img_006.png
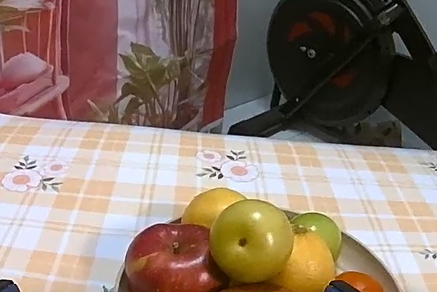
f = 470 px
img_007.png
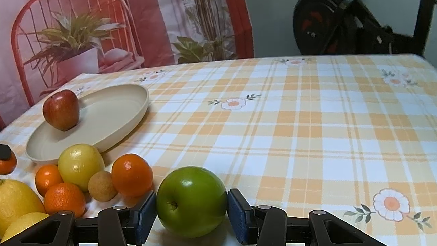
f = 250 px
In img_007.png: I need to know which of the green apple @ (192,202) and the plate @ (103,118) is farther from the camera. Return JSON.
{"value": "plate"}
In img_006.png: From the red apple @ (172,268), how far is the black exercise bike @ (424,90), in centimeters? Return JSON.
{"value_cm": 120}
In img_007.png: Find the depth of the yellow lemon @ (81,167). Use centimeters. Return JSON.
{"value_cm": 21}
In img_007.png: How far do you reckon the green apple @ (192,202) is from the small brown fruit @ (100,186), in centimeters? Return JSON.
{"value_cm": 11}
